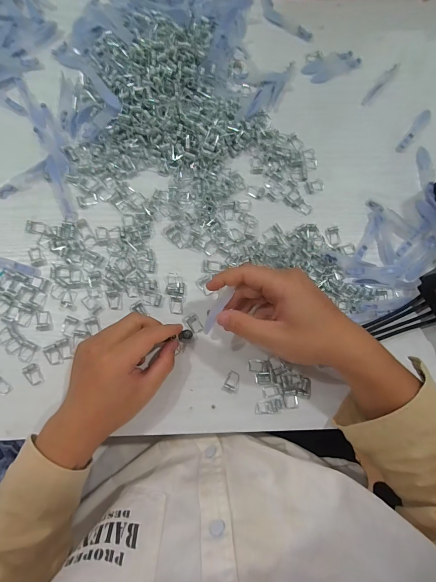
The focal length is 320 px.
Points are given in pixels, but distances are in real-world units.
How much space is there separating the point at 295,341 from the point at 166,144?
0.29 metres

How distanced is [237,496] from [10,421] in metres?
0.26

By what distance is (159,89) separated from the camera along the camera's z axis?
41.2 cm

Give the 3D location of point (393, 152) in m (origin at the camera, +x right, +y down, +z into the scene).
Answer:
(0.242, -0.189, 0.447)

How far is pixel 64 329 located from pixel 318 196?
360mm

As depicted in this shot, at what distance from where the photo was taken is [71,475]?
0.31 metres

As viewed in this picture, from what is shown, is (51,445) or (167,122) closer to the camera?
(51,445)

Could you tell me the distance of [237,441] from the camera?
389 mm

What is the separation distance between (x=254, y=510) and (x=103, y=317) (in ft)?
0.88

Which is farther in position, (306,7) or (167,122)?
(306,7)

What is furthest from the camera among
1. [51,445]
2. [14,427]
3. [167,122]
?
[167,122]

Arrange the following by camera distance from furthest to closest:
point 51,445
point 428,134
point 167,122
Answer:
point 428,134
point 167,122
point 51,445

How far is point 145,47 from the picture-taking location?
1.327 ft

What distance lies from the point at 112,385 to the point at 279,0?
0.58 meters

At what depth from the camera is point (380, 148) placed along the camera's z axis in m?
0.45

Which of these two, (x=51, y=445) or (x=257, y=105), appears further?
(x=257, y=105)

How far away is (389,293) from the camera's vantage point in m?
0.40

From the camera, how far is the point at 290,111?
17.84 inches

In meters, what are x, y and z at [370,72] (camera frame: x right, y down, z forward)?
(0.216, -0.308, 0.467)

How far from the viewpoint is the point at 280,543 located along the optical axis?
28.5cm

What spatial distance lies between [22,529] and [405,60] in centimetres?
74.0

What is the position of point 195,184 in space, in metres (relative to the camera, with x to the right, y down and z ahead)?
(-0.028, -0.135, 0.415)

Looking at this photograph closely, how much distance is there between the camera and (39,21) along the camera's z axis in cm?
45.9
